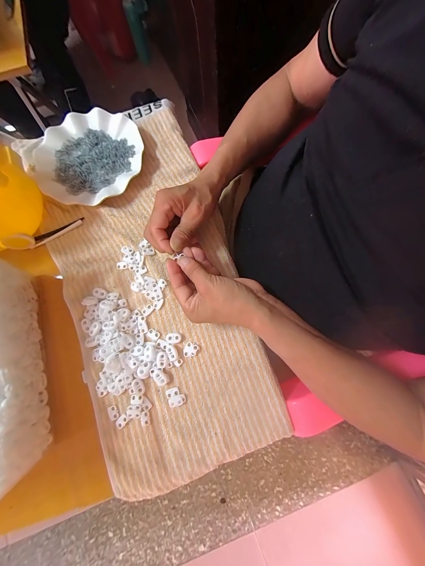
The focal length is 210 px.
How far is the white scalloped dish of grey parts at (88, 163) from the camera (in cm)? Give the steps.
Endpoints: (21, 156), (142, 156)
True size ≈ 21.0 cm
Size in pixels = 142 - 21 = 121 px
Depth = focal length · true size / size in pixels = 210 · 21.0 / 121 = 36.4 cm
